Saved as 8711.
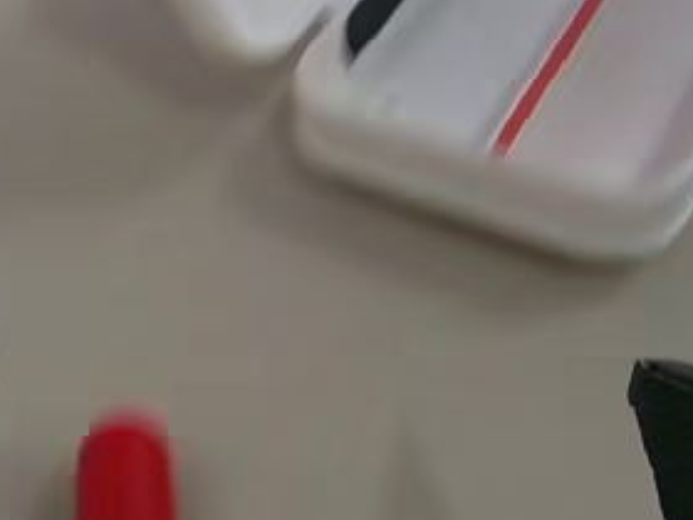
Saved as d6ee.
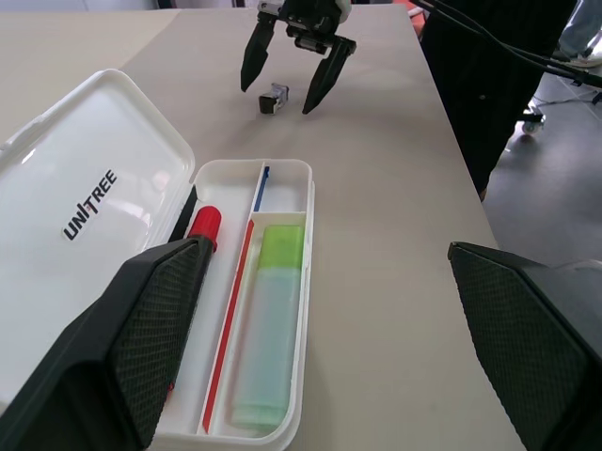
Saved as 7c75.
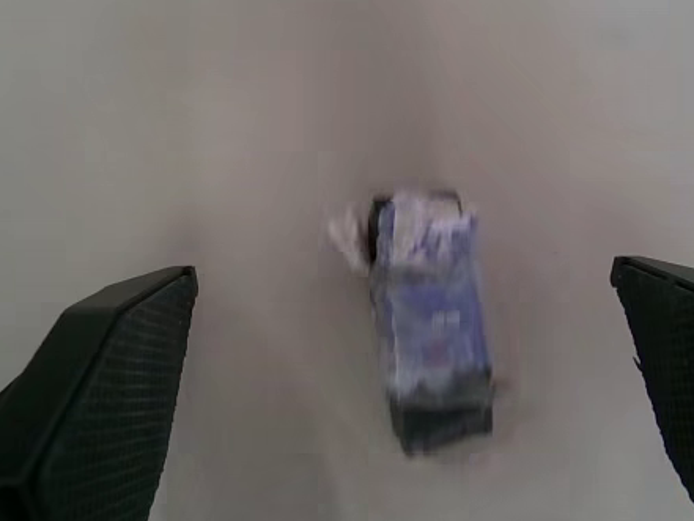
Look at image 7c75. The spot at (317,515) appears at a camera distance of 0.107 m.
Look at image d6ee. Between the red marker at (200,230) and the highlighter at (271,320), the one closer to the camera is the highlighter.
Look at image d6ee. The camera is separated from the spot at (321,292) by 0.217 m.
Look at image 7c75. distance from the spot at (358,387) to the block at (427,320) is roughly 0.019 m
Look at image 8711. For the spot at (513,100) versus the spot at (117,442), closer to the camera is the spot at (117,442).
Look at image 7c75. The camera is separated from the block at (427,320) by 0.106 m.
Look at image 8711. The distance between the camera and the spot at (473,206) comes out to 0.217 m.
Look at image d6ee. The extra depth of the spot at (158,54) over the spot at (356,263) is 0.299 m.
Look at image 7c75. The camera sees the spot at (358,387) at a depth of 0.113 m.
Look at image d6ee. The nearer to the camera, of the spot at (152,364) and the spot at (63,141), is the spot at (152,364).
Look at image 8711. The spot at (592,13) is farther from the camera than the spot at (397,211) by 0.041 m.
